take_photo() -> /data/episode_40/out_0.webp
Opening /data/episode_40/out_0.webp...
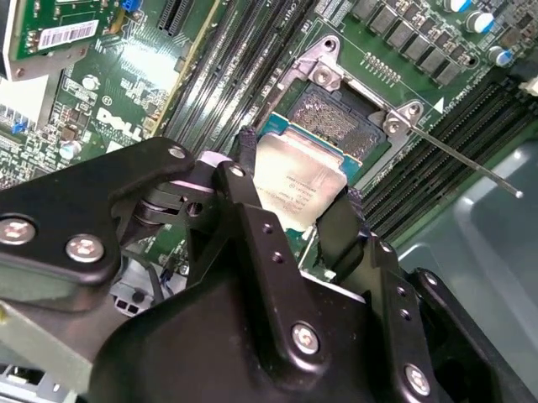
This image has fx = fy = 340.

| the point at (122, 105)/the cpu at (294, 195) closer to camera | the cpu at (294, 195) |
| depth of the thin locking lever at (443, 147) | 5.8 inches |
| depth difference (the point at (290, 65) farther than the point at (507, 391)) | 3.4 inches |
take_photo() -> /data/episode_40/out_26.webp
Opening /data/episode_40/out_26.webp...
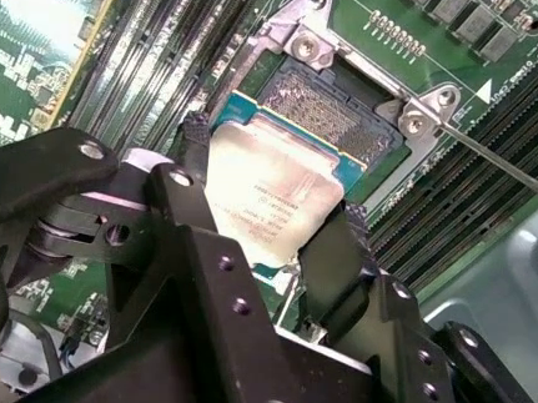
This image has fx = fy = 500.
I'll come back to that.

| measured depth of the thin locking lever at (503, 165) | 5.7 inches |
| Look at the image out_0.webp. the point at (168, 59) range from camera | 6.5 inches |
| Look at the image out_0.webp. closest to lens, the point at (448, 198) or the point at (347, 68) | the point at (347, 68) |
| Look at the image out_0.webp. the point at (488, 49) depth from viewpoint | 6.1 inches |
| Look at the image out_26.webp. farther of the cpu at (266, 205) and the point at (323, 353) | the cpu at (266, 205) |
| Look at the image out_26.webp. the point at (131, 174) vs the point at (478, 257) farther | the point at (478, 257) |
